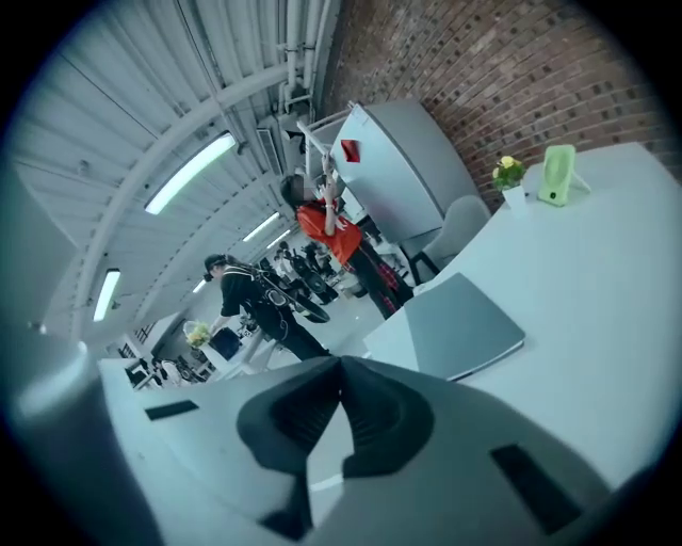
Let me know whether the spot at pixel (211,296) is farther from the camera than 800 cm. nope
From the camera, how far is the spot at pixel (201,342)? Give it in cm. I'd say 91 cm.
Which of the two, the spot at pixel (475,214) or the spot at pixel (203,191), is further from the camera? the spot at pixel (203,191)
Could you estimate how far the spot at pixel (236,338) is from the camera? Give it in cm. Around 126 cm.
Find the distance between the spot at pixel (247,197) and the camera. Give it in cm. Somewhere near 286 cm.
